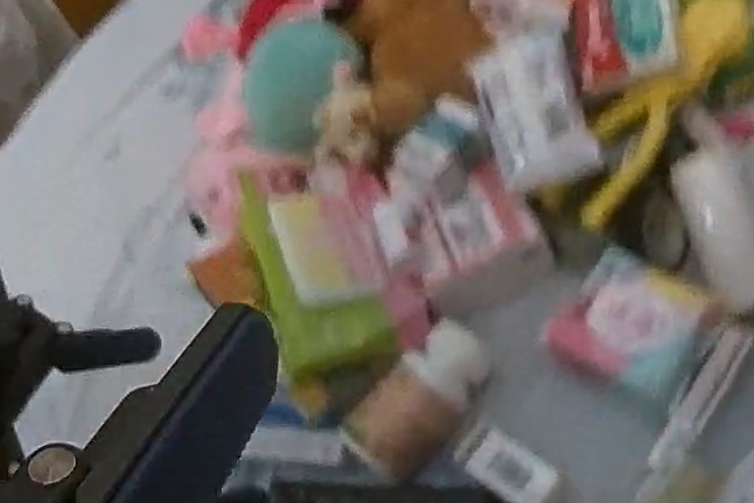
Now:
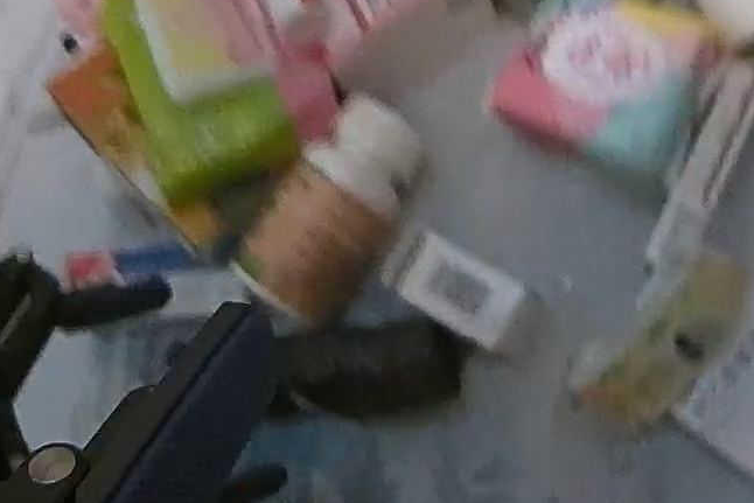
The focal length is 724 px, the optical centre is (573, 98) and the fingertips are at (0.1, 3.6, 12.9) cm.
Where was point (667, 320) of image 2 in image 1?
out of view
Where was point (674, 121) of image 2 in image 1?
[679, 367]
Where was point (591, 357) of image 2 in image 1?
out of view
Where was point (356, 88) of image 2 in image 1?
[445, 312]
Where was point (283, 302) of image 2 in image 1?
[376, 462]
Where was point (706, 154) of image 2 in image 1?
[701, 391]
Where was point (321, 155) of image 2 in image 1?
[414, 360]
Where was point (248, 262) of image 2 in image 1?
[352, 430]
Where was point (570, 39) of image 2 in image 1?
[609, 301]
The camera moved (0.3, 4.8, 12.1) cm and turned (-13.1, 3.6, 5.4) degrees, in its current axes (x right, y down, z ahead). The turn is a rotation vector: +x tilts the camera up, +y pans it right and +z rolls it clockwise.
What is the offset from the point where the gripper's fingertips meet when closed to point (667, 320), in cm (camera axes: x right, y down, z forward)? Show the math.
Same point in image 1: out of view, so can't triangulate
Estimated depth ≈ 24.8 cm
Right of the camera ≈ 3.4 cm
Down from the camera ≈ 7.9 cm
From the fingertips = (right, down, depth) - fingertips = (3.4, 7.9, 24.8) - (0.1, 3.6, 12.9) = (3.3, 4.3, 11.9) cm
Would closing now pinch that exact spot? no
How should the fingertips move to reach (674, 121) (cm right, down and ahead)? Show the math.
Same point in image 1: (679, 367)
Lens distortion: too large to triangulate
Estimated depth ≈ 29.8 cm
Right of the camera = (x - centre x) × depth / focal length = (674 - 573) × 29.8 / 724 = 4.2 cm
Down from the camera = (y - centre y) × depth / focal length = (121 - 98) × 29.8 / 724 = 0.9 cm
From the fingertips = (right, down, depth) - fingertips = (4.2, 0.9, 29.8) - (0.1, 3.6, 12.9) = (4.1, -2.7, 16.9) cm
Would closing now pinch that exact spot? no
